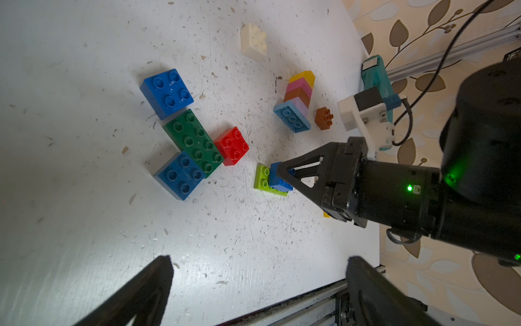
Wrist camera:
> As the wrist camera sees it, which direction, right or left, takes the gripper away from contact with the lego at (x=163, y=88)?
right
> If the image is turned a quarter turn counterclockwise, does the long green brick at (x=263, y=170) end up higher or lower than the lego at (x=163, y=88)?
higher
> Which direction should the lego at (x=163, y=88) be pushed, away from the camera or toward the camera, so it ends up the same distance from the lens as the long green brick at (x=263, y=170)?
away from the camera
